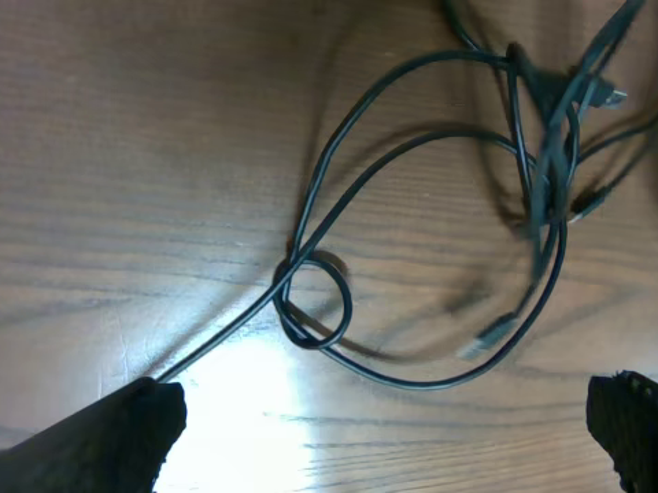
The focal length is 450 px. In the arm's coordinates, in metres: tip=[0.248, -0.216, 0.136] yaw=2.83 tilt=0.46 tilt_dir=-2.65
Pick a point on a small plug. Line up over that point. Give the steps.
Small plug: pixel (499, 327)
Spot straight below the gripper: (295, 276)
Error right in the picture ~ 0.124 m
Error up in the picture ~ -0.039 m
Picture right, in the arm's axes = (cos(yaw), sin(yaw)) = (cos(2.83), sin(2.83)) = (-0.952, 0.307)
Picture up, in the arm's axes = (-sin(yaw), cos(yaw)) = (-0.307, -0.952)
Move = error right * picture right + error up * picture up = 0.124 * (-0.952, 0.307) + (-0.039) * (-0.307, -0.952) = (-0.106, 0.075) m
New position = tip + move = (0.248, -0.216) + (-0.106, 0.075) = (0.142, -0.141) m
Length of the move = sqrt((-0.106)**2 + 0.075**2) = 0.130 m
Lined up before the move (within 0.02 m)? 0.130 >= 0.02, so no
